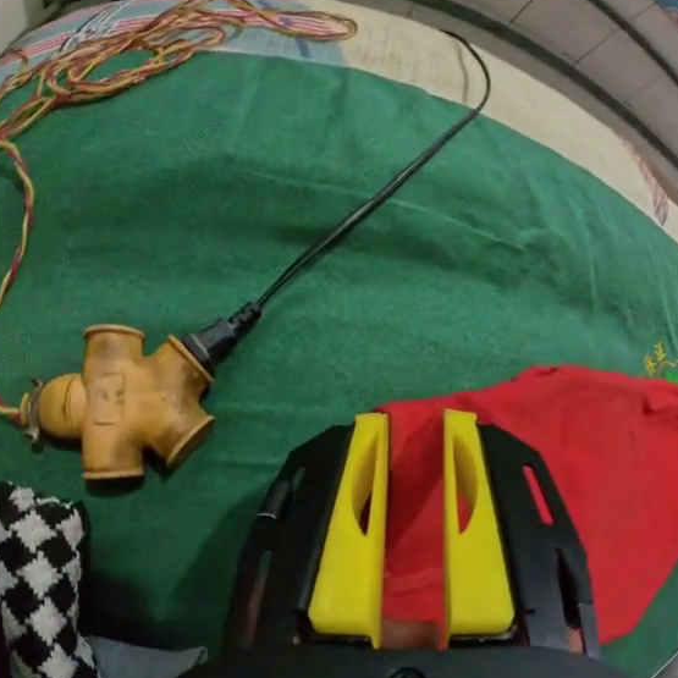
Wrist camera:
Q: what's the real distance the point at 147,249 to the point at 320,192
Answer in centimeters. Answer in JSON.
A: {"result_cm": 12.2}
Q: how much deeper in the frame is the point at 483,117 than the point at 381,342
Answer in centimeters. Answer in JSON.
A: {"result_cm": 7.7}
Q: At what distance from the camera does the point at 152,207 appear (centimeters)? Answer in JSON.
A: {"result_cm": 21.7}
